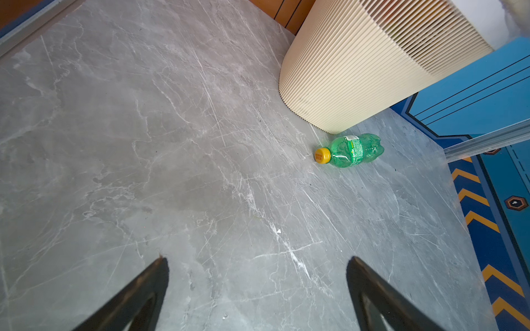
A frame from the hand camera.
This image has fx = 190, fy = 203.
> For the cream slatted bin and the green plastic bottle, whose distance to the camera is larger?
The green plastic bottle.
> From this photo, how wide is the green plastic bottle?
58 millimeters.
